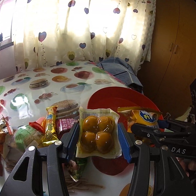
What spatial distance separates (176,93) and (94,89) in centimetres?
84.0

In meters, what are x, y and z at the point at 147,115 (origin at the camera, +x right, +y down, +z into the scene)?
(0.094, 0.033, 0.157)

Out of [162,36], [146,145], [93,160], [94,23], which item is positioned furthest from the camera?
[162,36]

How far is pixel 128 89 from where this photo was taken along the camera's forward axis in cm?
30.6

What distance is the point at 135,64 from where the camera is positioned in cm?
88.6

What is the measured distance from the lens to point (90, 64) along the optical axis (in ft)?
1.94

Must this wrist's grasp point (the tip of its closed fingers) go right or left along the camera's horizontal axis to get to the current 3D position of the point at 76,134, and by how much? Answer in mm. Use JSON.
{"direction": "left", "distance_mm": 23}

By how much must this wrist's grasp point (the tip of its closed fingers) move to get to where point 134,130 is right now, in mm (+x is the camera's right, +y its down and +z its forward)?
(65, 16, 16)

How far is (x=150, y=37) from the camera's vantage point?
0.71 metres

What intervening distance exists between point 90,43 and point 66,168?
0.70 metres

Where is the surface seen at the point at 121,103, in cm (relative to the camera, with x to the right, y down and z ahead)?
(8.2, 1.9, 32.1)

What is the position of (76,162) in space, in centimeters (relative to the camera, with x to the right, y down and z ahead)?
(-3.7, 11.0, 12.8)

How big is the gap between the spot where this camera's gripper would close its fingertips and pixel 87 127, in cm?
1.9

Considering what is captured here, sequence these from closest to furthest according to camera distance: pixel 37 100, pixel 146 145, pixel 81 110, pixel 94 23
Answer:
pixel 146 145 < pixel 81 110 < pixel 37 100 < pixel 94 23

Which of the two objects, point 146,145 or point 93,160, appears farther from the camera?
point 93,160

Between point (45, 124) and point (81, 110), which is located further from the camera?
point (45, 124)

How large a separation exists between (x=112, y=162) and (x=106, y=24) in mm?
810

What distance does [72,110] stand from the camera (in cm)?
26.6

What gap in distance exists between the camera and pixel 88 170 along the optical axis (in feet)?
0.47

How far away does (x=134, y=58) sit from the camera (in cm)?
84.1

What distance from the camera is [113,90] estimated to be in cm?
30.7

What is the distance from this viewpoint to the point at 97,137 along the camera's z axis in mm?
105

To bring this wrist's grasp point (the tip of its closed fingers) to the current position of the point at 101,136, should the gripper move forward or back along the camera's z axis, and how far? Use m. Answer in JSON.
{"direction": "back", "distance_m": 0.025}

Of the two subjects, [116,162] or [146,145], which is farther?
[116,162]

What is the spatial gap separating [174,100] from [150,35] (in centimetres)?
71.1

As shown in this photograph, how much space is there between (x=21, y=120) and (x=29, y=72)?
37.2 cm

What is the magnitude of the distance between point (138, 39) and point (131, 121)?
0.88 meters
